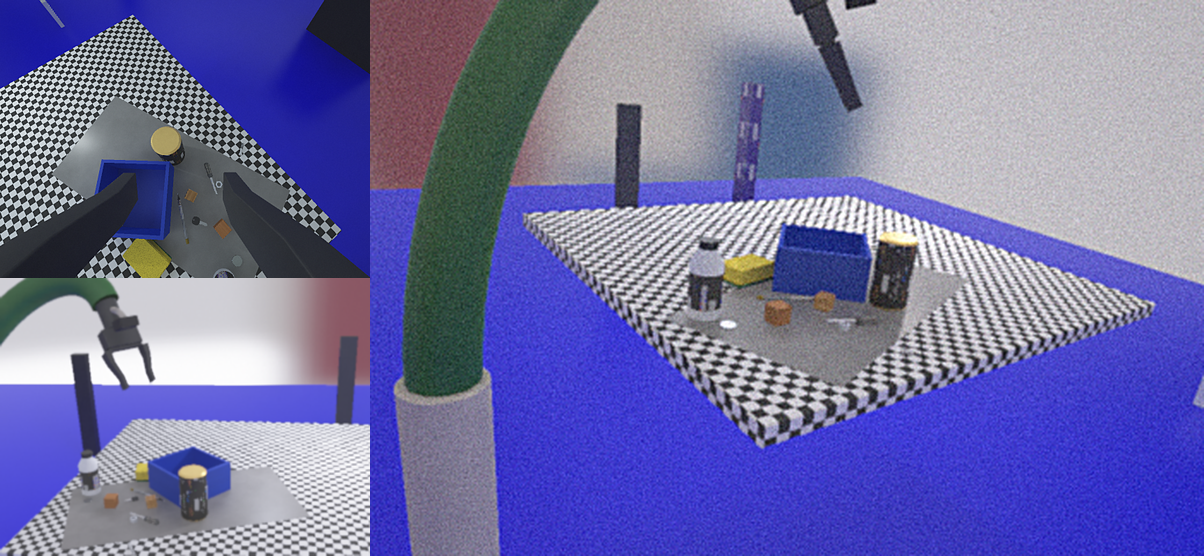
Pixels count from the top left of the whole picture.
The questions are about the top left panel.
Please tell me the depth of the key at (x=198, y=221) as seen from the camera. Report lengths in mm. 401 mm
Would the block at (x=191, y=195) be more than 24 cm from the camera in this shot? yes
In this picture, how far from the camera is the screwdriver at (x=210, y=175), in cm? 43 cm
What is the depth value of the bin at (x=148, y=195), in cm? 43 cm
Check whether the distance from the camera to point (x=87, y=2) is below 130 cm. no
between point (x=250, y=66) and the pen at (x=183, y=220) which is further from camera point (x=250, y=66)
